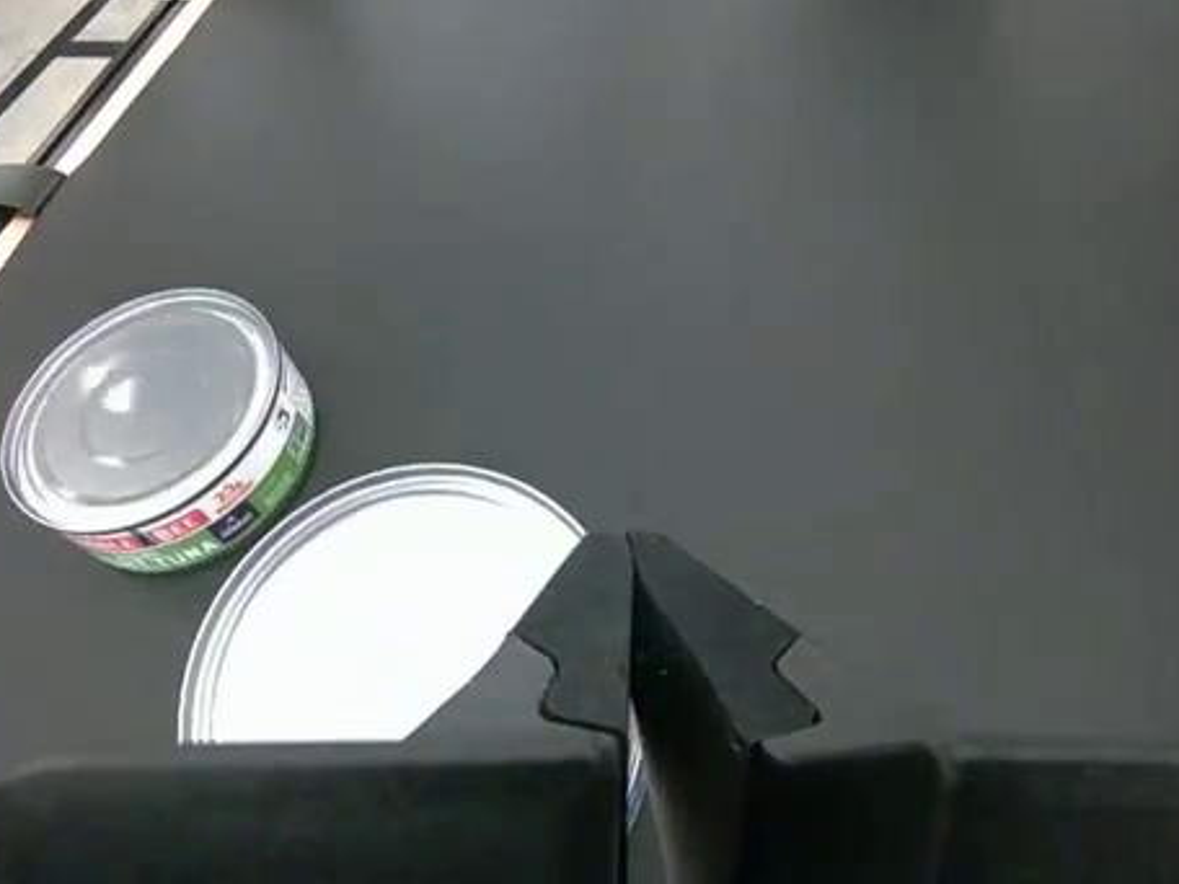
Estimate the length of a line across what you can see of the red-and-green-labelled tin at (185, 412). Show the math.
Physical size ≈ 8.0 cm
Edge pixels: (63, 534), (270, 328)
Apparent size = √((270 − 63)² + (534 − 328)²) = 292 px
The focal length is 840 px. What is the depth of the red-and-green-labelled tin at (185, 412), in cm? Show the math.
Depth = focal length × physical size ÷ apparent size = 840 × 8.0 ÷ 292 = 23.0 cm
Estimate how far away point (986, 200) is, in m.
0.276
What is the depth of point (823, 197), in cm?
28.9
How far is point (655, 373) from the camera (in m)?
0.260
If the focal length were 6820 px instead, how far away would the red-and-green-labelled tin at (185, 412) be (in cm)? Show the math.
Depth = focal length × physical size ÷ apparent size = 6820 × 8.0 ÷ 292 = 186.8 cm
